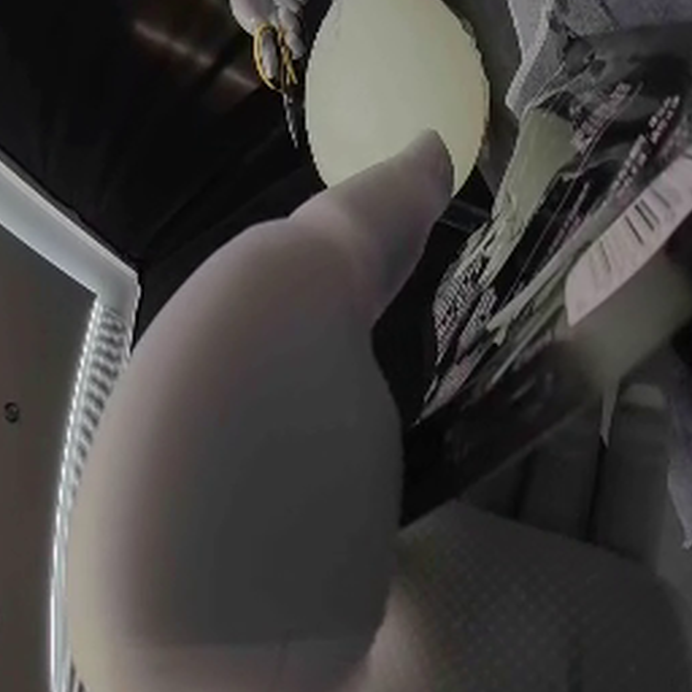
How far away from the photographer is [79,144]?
1.269 metres

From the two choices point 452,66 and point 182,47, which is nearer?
point 452,66

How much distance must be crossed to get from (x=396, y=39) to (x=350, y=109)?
0.054 meters

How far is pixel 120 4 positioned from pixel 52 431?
1301 mm

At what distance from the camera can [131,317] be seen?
1.693 m

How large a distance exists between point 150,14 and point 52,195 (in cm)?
93.4

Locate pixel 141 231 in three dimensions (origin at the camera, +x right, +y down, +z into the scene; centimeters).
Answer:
(-102.1, -44.2, 164.8)

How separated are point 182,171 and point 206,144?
0.550 ft

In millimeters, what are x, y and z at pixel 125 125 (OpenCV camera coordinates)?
(-915, -702, 1255)

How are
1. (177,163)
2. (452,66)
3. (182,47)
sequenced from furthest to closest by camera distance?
(177,163)
(182,47)
(452,66)

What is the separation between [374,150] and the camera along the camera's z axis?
10.25 inches

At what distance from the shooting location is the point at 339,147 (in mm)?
272

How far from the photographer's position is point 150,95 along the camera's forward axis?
1.183 meters

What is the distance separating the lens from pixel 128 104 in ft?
3.897

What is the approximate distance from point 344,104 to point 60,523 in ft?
5.253

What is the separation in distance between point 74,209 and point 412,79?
1932mm

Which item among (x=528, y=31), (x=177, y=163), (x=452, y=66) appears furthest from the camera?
(x=177, y=163)

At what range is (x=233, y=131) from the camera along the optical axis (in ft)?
4.420

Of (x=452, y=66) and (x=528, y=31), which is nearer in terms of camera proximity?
(x=528, y=31)

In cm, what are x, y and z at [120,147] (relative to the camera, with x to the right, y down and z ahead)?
(-97.3, -65.7, 131.9)

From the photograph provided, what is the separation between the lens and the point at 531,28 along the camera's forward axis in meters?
0.135

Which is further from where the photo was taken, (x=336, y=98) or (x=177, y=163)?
(x=177, y=163)

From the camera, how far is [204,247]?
1.488 m
